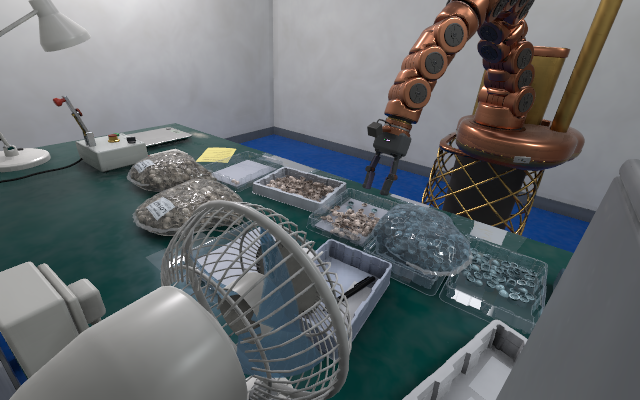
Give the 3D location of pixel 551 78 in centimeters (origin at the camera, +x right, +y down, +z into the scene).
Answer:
(82.7, -43.4, 111.6)

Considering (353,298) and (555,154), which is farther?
(555,154)

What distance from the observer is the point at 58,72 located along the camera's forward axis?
2.133m

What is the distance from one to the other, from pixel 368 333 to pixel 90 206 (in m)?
0.706

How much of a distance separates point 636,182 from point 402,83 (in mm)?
650

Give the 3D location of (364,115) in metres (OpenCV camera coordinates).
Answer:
(0.458, -0.870, 3.215)

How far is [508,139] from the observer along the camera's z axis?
98.8cm

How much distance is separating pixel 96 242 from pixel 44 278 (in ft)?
1.168

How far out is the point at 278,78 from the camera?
12.161 feet

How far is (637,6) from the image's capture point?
1898 millimetres

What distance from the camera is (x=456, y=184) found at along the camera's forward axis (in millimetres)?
1430

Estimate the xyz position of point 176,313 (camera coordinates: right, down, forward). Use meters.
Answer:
(-0.086, 0.068, 0.188)

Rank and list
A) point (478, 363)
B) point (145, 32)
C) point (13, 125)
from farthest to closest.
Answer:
point (145, 32)
point (13, 125)
point (478, 363)

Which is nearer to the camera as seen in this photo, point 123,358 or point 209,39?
point 123,358

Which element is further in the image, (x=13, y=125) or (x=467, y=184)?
(x=13, y=125)

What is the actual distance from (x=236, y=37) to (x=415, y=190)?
2.338 meters

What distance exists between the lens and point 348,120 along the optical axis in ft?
10.977

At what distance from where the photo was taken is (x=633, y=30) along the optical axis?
1941 mm

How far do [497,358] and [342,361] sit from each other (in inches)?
13.64

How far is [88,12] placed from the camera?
2.162 metres

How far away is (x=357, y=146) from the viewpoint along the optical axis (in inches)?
133.50

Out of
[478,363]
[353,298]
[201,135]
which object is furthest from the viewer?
[201,135]

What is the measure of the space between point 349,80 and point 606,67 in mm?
1974
